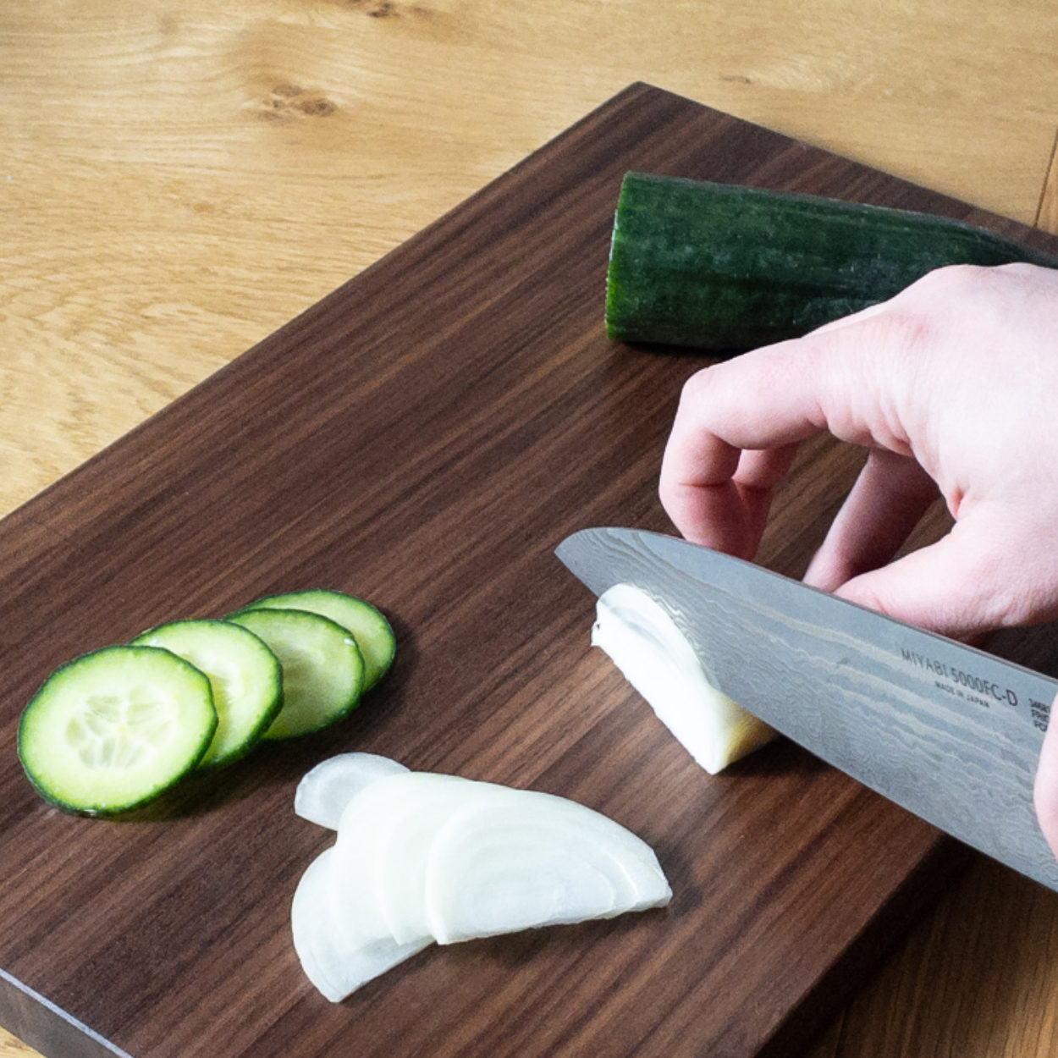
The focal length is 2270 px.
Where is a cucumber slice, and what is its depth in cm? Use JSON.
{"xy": [115, 729], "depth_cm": 52.2}
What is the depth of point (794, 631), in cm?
49.9
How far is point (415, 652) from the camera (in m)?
0.559
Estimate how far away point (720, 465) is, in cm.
53.7
